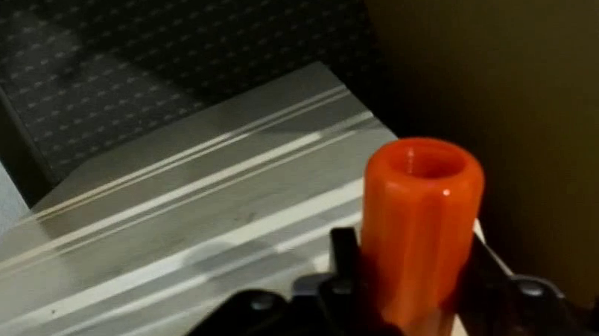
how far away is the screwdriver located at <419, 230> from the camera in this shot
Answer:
13.1 cm
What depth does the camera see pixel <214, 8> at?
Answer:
90.4 cm
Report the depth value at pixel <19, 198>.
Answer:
85.5 cm
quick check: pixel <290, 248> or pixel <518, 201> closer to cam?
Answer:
pixel <290, 248>
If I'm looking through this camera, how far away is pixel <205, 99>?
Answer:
93.7 cm
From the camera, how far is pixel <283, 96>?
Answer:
67.7 cm
